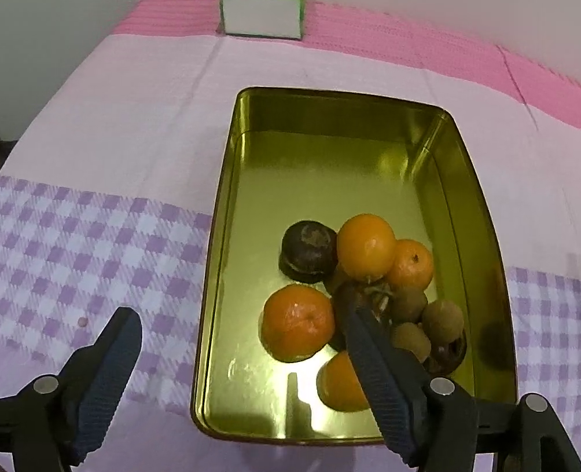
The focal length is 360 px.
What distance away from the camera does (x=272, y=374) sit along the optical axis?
0.654 ft

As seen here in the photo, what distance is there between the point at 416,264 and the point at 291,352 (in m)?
0.093

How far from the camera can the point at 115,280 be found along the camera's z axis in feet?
0.710

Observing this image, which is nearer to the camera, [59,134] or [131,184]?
[131,184]

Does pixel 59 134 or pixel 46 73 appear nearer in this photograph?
pixel 59 134

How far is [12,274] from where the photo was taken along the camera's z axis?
0.683 ft

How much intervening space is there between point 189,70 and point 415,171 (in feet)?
0.810

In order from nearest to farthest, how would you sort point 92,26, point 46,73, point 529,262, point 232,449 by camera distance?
1. point 232,449
2. point 529,262
3. point 92,26
4. point 46,73

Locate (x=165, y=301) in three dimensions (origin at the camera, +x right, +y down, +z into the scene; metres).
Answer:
(-0.078, 0.042, 0.214)

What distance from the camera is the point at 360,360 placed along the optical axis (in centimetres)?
10.1

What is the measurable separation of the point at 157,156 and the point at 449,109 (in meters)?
0.297

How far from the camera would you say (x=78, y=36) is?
50.9 centimetres

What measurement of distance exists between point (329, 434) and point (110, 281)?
0.170 metres

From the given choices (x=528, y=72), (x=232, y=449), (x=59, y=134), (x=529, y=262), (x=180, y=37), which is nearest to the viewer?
(x=232, y=449)

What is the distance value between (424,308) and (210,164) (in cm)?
18.7

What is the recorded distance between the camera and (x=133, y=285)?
21.6 centimetres

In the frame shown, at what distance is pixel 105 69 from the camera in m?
0.331

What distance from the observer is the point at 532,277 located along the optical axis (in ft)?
0.810

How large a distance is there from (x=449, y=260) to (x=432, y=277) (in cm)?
4.1

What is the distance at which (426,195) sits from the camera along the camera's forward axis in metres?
0.275

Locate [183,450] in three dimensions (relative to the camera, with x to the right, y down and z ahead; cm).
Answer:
(-5.7, 12.4, 17.1)

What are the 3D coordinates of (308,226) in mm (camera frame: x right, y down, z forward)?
(11, -6, 227)

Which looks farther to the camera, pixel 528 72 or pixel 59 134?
pixel 528 72
